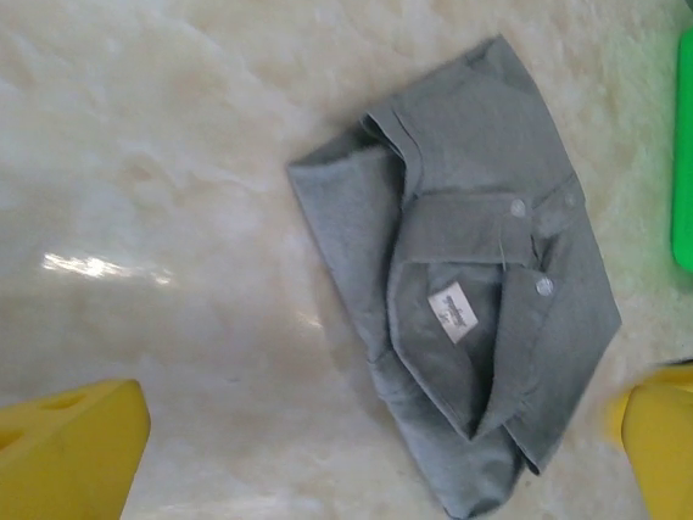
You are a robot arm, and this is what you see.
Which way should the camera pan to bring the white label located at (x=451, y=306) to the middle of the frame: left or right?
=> right
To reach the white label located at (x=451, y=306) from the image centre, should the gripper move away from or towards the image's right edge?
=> towards
